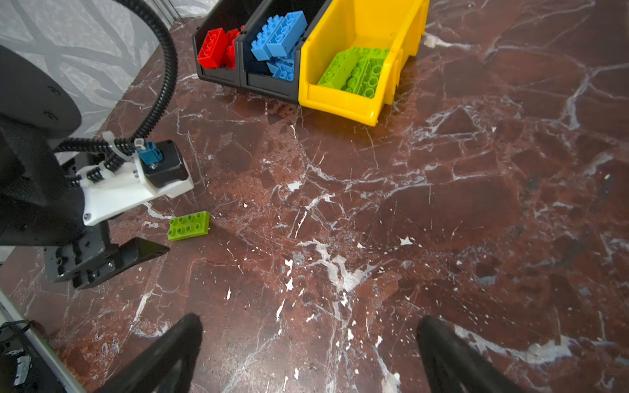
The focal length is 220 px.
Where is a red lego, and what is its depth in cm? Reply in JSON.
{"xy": [215, 44], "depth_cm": 38.4}
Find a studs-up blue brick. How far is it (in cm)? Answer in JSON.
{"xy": [285, 37], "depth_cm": 32.1}
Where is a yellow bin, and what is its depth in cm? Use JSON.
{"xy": [365, 23], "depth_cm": 33.3}
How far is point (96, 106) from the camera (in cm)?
57.3
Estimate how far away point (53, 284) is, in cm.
38.3
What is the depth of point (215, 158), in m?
0.38
